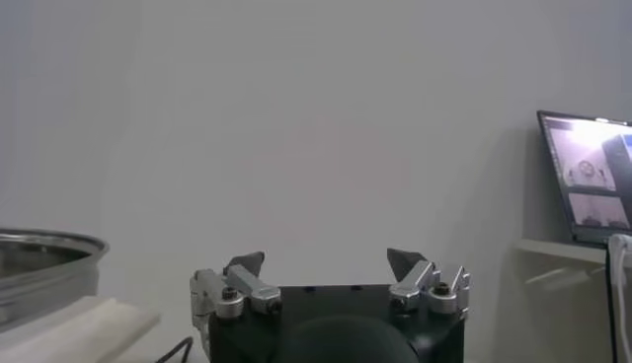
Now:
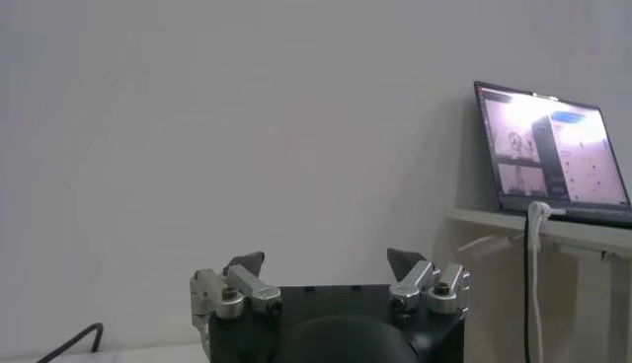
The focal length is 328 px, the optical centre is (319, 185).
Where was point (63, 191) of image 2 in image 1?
[165, 220]
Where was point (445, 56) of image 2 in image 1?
[506, 88]
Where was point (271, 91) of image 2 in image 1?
[339, 128]
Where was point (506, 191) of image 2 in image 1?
[579, 222]
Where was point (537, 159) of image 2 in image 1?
[613, 188]
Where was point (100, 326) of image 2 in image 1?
[190, 340]
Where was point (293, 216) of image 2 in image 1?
[360, 245]
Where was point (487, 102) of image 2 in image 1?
[552, 130]
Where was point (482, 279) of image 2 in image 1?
[555, 312]
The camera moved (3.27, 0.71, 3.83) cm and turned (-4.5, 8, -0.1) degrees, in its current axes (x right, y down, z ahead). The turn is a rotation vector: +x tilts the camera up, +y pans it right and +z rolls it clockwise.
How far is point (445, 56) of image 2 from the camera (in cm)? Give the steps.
Same point in image 1: (506, 88)
Lens distortion: small
Without the rotation = (506, 88) rotated by (4.5, -8, 0.1) degrees = (453, 67)
Parallax in y = 67 - 56 = 11 px
Pixels from centre = 67 - 185 = -118 px
Depth = (focal length * move down - pixels from centre * move ahead) / parallax = (328 * 0.71 - (-118) * 3.83) / 11 = (232.88 - (-451.94)) / 11 = 684.82 / 11 = 62.3 cm
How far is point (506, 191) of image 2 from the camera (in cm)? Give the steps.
Same point in image 1: (579, 222)
Lens distortion: small
Without the rotation = (579, 222) rotated by (4.5, -8, 0.1) degrees = (510, 194)
Parallax in x = 510 - 506 = 4 px, too small to triangulate
Depth by eye ≈ 57.8 cm
